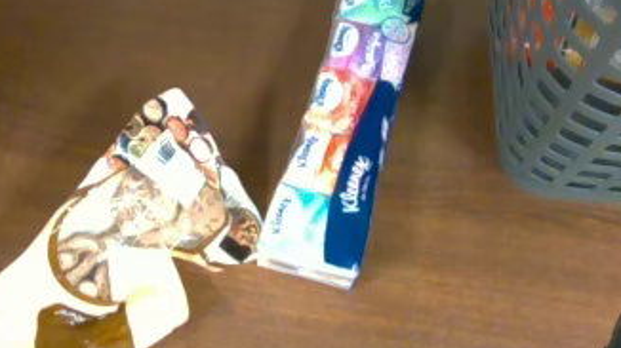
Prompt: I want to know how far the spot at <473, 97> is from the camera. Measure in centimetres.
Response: 56.0

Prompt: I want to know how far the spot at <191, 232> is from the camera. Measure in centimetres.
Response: 46.0

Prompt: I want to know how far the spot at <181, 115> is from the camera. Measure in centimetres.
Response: 45.8

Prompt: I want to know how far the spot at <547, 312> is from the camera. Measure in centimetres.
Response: 47.8

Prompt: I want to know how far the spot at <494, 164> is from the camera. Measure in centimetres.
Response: 53.1

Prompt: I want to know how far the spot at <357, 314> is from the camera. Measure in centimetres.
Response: 47.3

